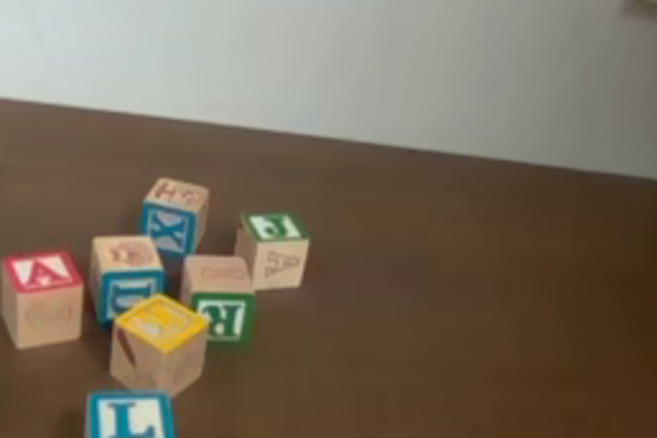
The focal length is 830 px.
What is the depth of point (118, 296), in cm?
39.0
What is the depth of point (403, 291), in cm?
46.9
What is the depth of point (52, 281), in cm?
37.0
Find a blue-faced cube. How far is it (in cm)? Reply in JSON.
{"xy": [126, 268], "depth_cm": 38.7}
